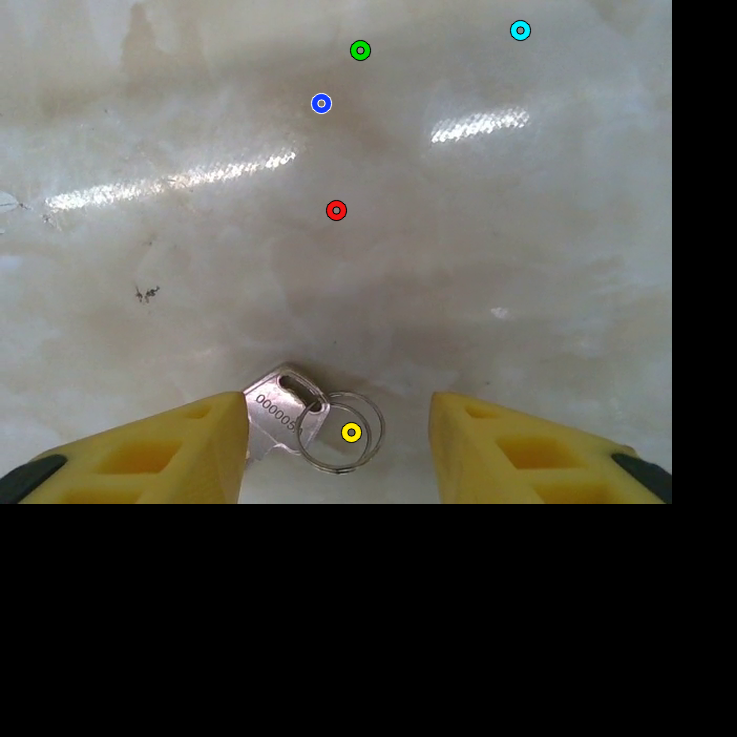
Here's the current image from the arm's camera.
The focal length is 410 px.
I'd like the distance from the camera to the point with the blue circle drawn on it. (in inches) 3.7
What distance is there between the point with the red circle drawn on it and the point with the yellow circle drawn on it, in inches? 2.4
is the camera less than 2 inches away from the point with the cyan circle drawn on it No.
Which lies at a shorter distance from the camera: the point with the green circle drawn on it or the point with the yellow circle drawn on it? point with the green circle drawn on it
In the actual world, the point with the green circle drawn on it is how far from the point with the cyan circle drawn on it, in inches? 1.3
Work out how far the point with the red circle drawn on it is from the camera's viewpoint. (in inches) 3.9
